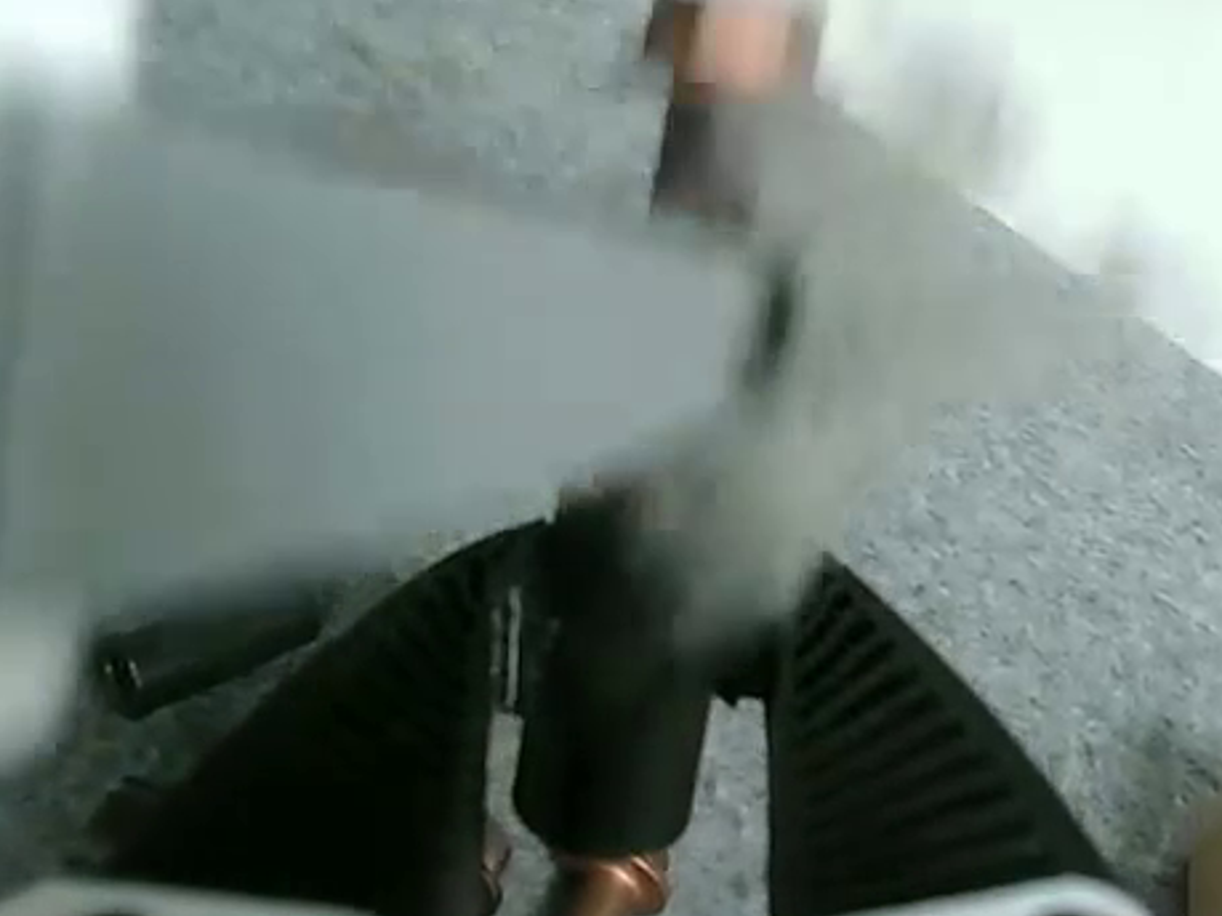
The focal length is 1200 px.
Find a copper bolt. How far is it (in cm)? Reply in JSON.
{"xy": [616, 890], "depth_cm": 19.4}
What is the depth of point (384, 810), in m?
0.083
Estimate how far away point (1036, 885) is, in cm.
7.7
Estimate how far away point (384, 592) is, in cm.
22.9
